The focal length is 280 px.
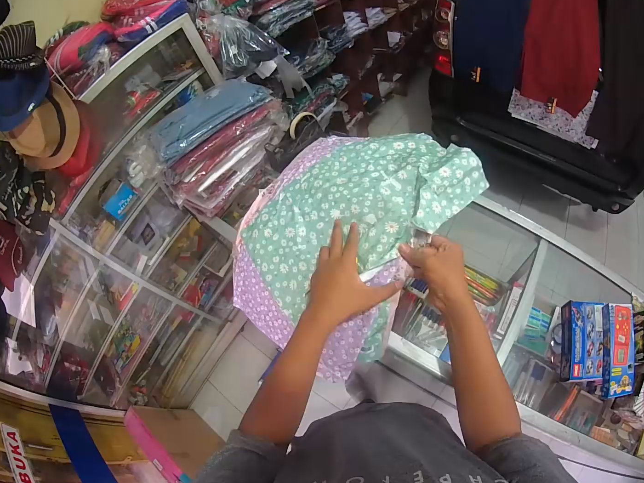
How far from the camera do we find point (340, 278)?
16.70 inches

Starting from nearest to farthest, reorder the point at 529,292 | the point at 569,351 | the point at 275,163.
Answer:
the point at 569,351, the point at 529,292, the point at 275,163

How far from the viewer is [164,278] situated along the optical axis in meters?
1.208

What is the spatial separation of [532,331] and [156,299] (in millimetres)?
1470

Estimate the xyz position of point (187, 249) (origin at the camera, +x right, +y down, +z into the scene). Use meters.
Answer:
(-0.674, 0.038, 1.296)

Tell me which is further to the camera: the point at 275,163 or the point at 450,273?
the point at 275,163

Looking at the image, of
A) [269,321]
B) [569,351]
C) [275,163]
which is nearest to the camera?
[569,351]

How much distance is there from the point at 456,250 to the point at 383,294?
136 mm

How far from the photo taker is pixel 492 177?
4.881 ft

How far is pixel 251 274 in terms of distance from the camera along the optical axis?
58.3 centimetres

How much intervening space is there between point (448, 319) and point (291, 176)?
0.437 m

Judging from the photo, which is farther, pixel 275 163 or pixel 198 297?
pixel 198 297

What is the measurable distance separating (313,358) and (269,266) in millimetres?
230

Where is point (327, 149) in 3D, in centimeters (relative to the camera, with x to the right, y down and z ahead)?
(1.1, -21.3, 62.9)

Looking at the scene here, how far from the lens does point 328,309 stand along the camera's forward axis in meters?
0.398

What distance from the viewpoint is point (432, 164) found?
465 mm

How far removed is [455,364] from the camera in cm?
35.2

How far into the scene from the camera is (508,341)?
39.7 cm

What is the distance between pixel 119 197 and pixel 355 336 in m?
0.925

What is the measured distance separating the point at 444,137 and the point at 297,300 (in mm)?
1459

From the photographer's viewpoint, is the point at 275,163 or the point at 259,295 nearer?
the point at 259,295

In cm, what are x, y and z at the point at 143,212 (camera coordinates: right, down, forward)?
(-83.6, -13.8, 112.3)

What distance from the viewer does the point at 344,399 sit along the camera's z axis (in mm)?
1282
